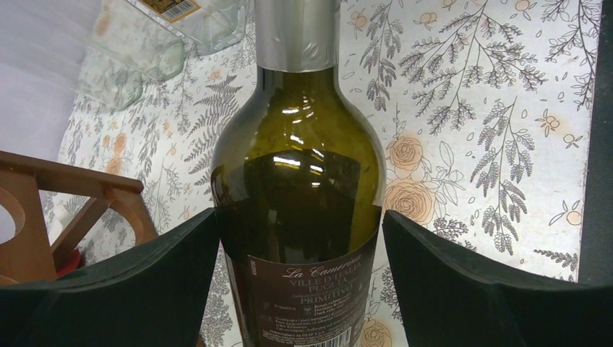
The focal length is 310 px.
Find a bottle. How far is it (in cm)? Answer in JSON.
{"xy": [298, 163], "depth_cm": 10.4}
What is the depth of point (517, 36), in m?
0.229
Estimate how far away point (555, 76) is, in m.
0.213
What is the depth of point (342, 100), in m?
0.115
